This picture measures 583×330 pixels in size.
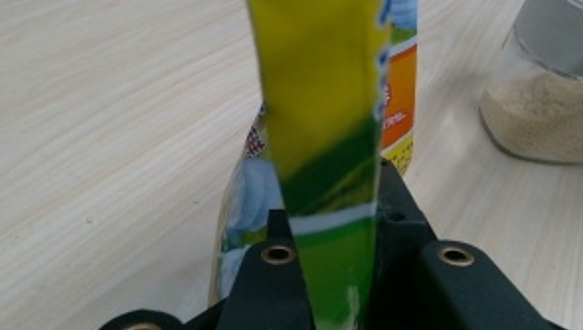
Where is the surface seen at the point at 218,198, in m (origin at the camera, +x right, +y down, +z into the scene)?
(-0.040, 0.018, 0.236)

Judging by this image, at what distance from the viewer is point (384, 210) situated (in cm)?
8.3

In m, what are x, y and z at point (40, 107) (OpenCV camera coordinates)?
(-0.161, -0.037, 0.278)

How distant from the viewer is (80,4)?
0.381m

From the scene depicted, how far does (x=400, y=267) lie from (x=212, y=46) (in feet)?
1.001

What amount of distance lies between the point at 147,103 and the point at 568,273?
26.9 centimetres

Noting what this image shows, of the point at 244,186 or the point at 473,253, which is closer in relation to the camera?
the point at 473,253

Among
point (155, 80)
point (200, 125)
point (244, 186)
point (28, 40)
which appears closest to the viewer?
point (244, 186)

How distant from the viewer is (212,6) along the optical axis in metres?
0.399

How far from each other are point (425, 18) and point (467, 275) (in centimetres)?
40.3

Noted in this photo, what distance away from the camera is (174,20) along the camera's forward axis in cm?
37.4

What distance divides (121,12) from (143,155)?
18.5 cm

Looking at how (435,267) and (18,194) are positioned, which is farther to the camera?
(18,194)

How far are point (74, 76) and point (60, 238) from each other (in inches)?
5.60

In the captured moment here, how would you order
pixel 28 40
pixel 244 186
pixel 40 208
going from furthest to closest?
pixel 28 40 → pixel 40 208 → pixel 244 186

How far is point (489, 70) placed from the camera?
36.1cm

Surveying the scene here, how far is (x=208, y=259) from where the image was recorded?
0.209 m

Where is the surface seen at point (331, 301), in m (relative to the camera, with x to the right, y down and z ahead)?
(0.006, 0.020, 0.062)

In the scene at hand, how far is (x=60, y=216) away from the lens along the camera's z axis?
220 mm

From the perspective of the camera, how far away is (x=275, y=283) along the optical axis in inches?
2.67

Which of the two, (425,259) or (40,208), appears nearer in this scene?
(425,259)

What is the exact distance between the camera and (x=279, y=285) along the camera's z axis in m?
0.067

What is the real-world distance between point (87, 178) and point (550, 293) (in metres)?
0.249
